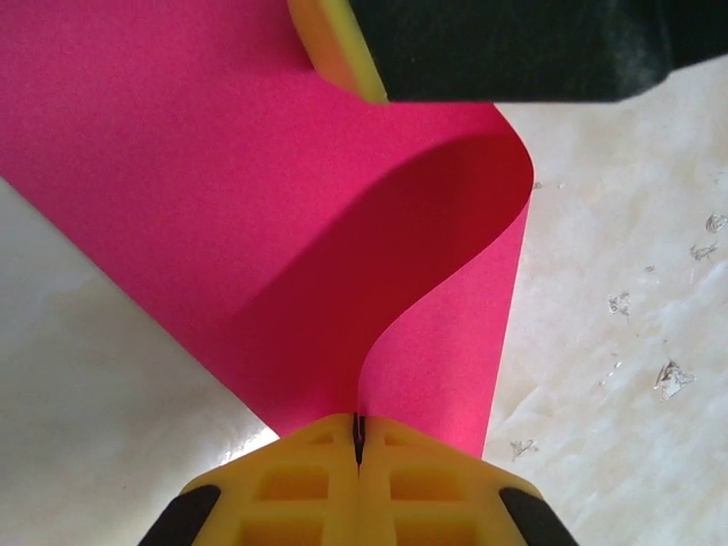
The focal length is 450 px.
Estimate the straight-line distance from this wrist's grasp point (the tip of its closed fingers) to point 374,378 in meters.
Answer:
0.027

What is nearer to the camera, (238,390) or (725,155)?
(238,390)

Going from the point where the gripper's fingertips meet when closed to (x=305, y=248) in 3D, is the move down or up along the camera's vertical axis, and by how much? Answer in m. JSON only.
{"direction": "up", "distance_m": 0.041}

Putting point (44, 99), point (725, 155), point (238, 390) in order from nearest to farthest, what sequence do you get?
point (44, 99)
point (238, 390)
point (725, 155)

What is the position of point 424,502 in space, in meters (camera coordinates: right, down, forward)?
(0.009, 0.030, 0.060)

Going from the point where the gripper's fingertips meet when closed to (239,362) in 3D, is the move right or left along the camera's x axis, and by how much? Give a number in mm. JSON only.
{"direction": "left", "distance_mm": 30}

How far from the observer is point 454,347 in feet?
0.410

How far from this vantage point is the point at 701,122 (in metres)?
0.141

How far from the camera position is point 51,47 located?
3.44 inches

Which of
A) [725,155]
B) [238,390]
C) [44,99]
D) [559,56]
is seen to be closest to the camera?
[559,56]

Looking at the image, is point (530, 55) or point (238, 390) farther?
point (238, 390)

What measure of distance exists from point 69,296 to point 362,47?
8.0 cm

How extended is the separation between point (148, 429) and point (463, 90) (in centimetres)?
10.0

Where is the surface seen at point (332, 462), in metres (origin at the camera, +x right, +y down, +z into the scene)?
(-0.004, 0.029, 0.071)

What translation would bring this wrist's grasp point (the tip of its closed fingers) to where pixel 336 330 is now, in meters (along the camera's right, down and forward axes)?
(-0.006, -0.020, 0.024)

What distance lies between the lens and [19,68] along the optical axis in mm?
87

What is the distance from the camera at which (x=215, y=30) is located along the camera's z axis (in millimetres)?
95

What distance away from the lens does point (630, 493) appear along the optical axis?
162 millimetres

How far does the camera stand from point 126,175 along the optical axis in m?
0.096

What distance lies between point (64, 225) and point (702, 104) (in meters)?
0.183

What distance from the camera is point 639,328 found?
5.86 inches

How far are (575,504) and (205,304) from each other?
0.142 meters

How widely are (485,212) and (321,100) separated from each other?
2.08 inches

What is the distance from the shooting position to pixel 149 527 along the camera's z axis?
0.110 metres

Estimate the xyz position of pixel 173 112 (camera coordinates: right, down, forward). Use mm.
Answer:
(-40, -36, 96)

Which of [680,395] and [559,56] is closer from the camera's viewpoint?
[559,56]
